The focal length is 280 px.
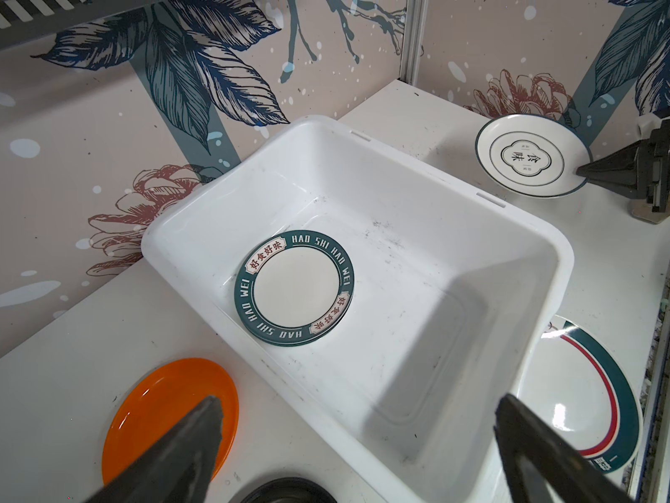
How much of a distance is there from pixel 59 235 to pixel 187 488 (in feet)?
1.65

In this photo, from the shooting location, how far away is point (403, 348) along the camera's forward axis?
0.40 metres

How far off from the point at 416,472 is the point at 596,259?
439mm

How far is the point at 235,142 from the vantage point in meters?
0.56

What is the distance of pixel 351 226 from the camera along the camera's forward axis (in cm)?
52.0

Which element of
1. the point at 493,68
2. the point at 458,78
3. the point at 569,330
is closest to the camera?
the point at 569,330

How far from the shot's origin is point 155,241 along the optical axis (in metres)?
0.35

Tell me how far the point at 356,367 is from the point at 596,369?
32.3 cm

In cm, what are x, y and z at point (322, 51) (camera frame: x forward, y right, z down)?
(59.8, -2.5, -39.9)

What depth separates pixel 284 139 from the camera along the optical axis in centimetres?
44.6

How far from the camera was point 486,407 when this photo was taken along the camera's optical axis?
25.8 centimetres

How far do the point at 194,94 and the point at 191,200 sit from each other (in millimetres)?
203

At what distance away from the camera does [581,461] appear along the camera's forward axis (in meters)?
0.06

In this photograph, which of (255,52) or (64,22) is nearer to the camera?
(64,22)

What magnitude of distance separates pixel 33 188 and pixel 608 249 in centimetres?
86.6

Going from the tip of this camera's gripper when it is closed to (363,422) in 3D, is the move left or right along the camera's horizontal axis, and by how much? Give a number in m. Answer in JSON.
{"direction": "right", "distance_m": 0.030}

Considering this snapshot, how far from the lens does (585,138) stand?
1.995ft

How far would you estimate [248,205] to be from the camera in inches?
17.72

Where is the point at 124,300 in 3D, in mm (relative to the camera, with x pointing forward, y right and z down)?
(476, -328, 72)

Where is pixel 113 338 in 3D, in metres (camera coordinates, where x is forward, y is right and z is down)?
(0.444, -0.321, 0.119)

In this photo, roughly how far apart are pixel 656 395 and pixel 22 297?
35.12 inches

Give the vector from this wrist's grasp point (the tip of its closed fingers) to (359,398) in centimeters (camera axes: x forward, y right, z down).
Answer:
(27.6, 2.6, 13.0)

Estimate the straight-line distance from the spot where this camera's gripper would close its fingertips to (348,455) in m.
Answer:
0.16

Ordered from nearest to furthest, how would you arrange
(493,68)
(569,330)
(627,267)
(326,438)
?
(326,438)
(569,330)
(627,267)
(493,68)

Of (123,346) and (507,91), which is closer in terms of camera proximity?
(123,346)

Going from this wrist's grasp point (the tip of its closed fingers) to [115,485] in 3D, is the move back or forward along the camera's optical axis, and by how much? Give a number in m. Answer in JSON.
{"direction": "back", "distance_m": 0.029}
